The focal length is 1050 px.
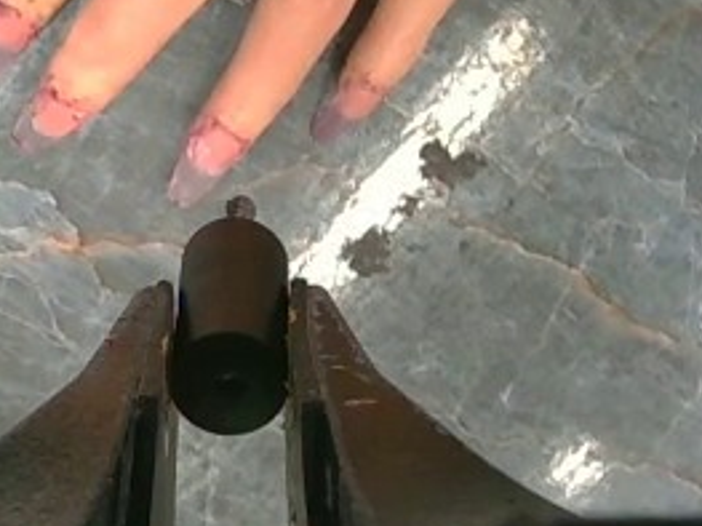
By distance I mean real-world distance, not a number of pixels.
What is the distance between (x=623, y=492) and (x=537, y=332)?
0.051 m

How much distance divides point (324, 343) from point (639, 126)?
0.387 feet

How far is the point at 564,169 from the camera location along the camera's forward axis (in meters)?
0.221

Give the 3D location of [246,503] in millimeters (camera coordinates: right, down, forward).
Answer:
(-26, 58, 257)

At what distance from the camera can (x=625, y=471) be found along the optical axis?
259 mm

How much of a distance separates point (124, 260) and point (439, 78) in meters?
0.077

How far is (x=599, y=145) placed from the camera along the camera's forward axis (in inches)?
8.63

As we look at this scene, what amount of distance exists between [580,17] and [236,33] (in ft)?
0.221

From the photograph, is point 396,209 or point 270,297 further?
point 396,209

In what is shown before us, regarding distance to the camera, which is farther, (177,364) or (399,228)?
(399,228)

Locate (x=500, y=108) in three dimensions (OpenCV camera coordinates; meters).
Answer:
(0.030, -0.032, 0.214)

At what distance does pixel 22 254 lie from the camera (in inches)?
8.75

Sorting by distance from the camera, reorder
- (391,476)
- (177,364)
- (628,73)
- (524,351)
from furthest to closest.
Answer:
(524,351) > (628,73) > (177,364) > (391,476)

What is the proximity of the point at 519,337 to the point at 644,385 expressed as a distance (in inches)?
1.27

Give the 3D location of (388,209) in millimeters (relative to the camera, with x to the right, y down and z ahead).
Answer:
(8, -12, 223)

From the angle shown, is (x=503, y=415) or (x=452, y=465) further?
(x=503, y=415)

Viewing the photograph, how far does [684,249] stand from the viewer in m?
0.232

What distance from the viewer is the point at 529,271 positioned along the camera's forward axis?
0.232 meters

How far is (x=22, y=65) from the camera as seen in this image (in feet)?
0.665

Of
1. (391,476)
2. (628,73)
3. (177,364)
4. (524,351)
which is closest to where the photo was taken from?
(391,476)

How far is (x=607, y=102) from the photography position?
0.215 meters

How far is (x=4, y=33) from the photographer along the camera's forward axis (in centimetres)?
19.0

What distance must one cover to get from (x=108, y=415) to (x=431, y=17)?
0.113 m
